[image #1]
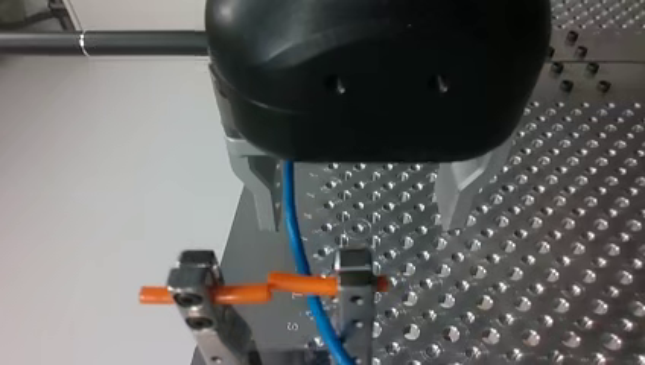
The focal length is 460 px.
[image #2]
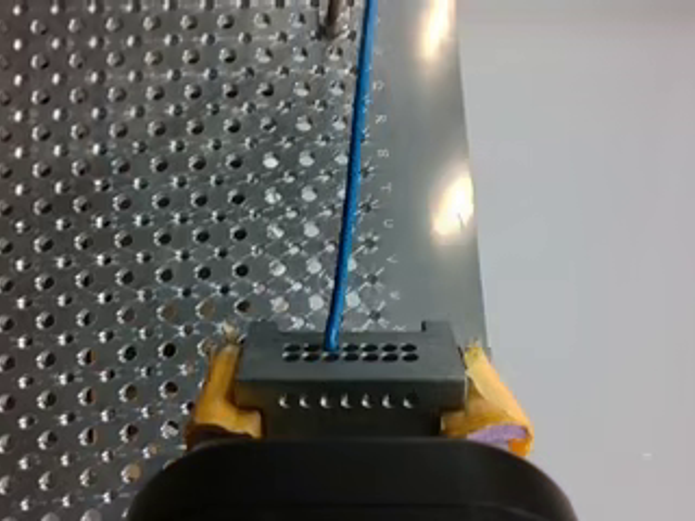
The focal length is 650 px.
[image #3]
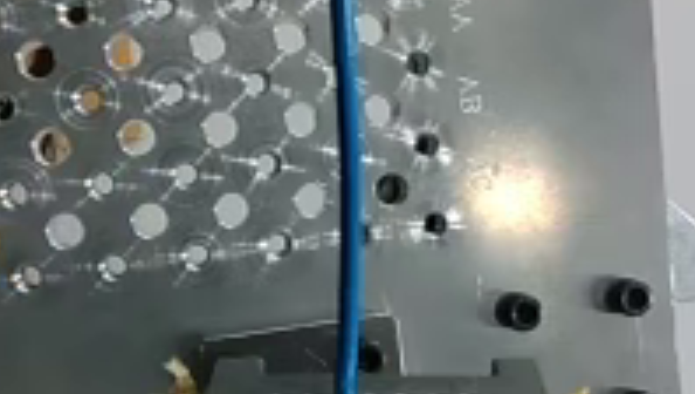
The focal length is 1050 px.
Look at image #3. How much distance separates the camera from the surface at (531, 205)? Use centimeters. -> About 27.2 cm
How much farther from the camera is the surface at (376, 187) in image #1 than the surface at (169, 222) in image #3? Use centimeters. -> 6.3 cm
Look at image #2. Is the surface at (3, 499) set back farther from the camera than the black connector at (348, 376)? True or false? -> True
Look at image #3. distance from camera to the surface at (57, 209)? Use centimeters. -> About 25.3 cm
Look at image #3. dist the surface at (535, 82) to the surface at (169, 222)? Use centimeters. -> About 9.8 cm
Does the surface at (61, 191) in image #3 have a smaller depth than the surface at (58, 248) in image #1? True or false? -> True
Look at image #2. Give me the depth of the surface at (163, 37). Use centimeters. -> About 36.6 cm
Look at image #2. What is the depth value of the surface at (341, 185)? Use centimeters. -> About 36.3 cm
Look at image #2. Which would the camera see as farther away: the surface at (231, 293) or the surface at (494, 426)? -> The surface at (231, 293)
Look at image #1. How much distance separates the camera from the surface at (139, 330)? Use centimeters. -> About 27.3 cm
